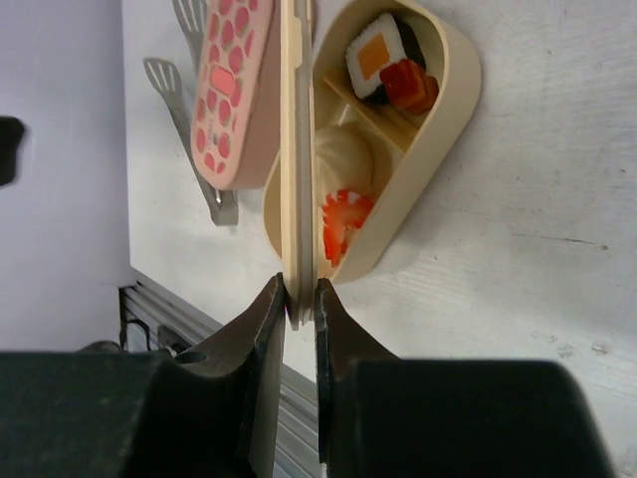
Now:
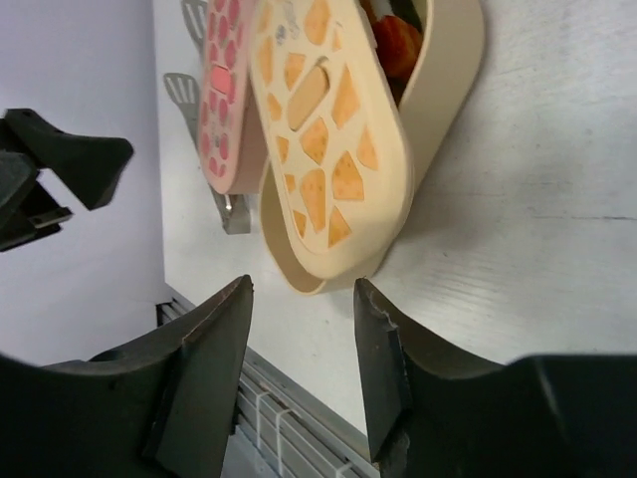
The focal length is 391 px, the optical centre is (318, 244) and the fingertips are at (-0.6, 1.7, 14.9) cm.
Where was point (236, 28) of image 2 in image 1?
[244, 36]
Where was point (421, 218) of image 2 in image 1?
[417, 226]
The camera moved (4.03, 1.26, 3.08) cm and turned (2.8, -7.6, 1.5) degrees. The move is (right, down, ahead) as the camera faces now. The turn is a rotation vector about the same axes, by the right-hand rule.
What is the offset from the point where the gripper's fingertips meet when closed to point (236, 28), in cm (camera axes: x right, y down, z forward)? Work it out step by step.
In image 1: (244, 36)
Lens distortion: small
Without the rotation = (244, 36) rotated by (-2.8, 7.6, -1.5) degrees = (293, 64)
Shift in x = 293 − 236 = 57 px
Pixels from centre = 293 − 318 = -25 px
Depth = (focal length × move right − pixels from centre × move ahead) ÷ shift = (391 × 4.03 − (-25) × 3.08) ÷ 57 = (1575.73 − (-77)) ÷ 57 = 1652.73 ÷ 57 = 29.0 cm
Right of the camera ≈ -6.2 cm
Down from the camera ≈ -16.2 cm
From the fingertips = (right, down, depth) − fingertips = (-6.2, -16.2, 29.0) − (-0.6, 1.7, 14.9) = (-5.6, -17.9, 14.1) cm
If I closed now, would that point be between the fingertips? no
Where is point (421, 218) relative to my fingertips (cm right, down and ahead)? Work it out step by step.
In image 1: (417, 226)
Lens distortion: small
Without the rotation = (417, 226) rotated by (-2.8, 7.6, -1.5) degrees = (474, 241)
Shift in x = 474 − 421 = 53 px
Pixels from centre = 474 − 318 = 156 px
Depth = (focal length × move right − pixels from centre × move ahead) ÷ shift = (391 × 4.03 − 156 × 3.08) ÷ 53 = (1575.73 − 480.48) ÷ 53 = 1095.25 ÷ 53 = 20.7 cm
Right of the camera = (x − centre x) × depth ÷ focal length = (421 − 318) × 20.7 ÷ 391 = 5.5 cm
Down from the camera = (y − centre y) × depth ÷ focal length = (218 − 244) × 20.7 ÷ 391 = -1.4 cm
From the fingertips = (right, down, depth) − fingertips = (5.5, -1.4, 20.7) − (-0.6, 1.7, 14.9) = (6.1, -3.1, 5.8) cm
If I closed now, would that point be between the fingertips? no
